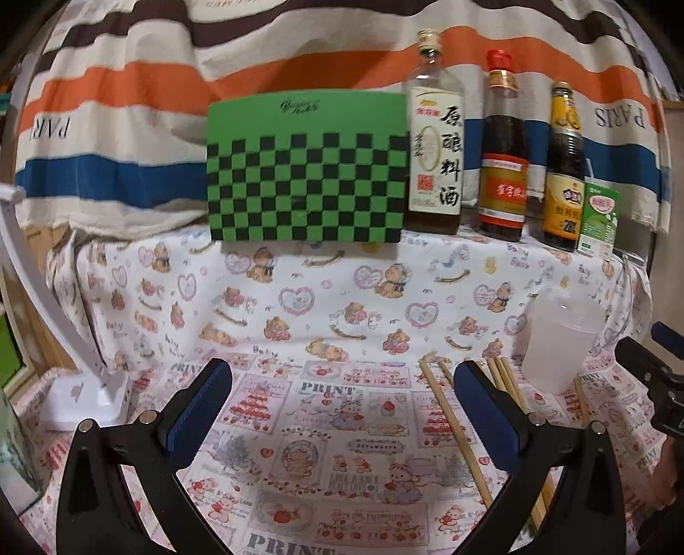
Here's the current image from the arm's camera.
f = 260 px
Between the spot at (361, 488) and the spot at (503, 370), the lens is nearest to the spot at (361, 488).
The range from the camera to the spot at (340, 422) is 21 centimeters.
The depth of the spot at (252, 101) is 17 centimeters.
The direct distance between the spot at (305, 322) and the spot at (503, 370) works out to 24 centimeters.
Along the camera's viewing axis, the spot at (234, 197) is 21 centimeters out.
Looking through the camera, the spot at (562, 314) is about 19 centimeters away.
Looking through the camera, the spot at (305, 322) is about 27 centimeters away.
